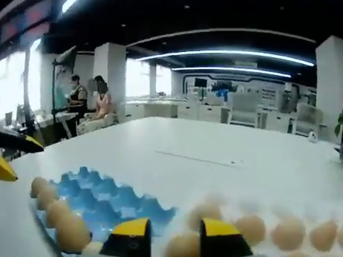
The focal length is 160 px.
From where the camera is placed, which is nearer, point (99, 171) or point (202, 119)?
point (99, 171)

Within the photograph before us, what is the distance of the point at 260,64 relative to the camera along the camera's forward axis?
524.8 centimetres

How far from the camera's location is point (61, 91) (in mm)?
1461

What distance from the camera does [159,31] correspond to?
364.1 centimetres

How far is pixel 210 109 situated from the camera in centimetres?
253.8

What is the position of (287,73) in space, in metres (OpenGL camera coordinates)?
(4.780, 2.474, -4.909)

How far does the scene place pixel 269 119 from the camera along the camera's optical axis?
214.0cm

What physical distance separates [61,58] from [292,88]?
7.40 m

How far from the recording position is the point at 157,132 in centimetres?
71.8

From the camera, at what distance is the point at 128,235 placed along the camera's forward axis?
0.229 feet

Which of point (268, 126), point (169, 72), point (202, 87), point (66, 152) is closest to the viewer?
point (66, 152)

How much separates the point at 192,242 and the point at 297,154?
0.55m

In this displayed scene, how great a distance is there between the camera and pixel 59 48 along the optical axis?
3339 mm

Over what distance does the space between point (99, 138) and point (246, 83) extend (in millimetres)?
6734

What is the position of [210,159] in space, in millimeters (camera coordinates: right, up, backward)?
(107, -84, -413)

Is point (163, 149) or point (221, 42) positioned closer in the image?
point (163, 149)

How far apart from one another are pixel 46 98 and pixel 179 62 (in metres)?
5.14

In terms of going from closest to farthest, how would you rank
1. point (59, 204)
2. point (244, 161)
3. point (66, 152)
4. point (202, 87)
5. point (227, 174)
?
point (59, 204) → point (227, 174) → point (244, 161) → point (66, 152) → point (202, 87)

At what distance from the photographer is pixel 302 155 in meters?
0.42

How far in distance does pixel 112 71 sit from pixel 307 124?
4619 millimetres

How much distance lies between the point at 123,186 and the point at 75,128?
7.513 feet

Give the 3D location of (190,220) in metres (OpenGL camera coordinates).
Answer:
(0.021, -0.103, -0.154)

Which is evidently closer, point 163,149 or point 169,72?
point 163,149
